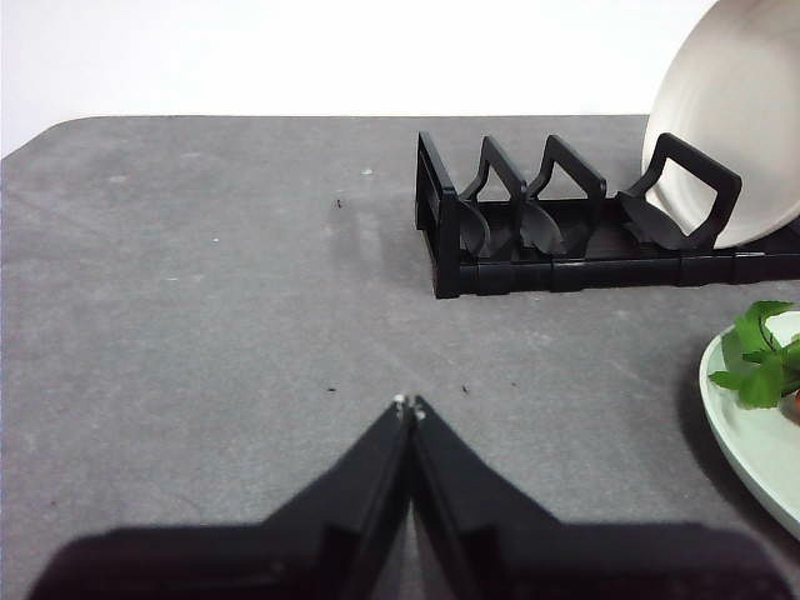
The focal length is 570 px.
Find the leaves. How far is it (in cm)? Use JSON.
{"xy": [760, 364], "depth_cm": 29.5}
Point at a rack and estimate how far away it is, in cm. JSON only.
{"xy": [525, 238], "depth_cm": 41.4}
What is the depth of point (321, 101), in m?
0.720
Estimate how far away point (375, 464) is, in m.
0.096
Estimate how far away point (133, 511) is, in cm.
24.4
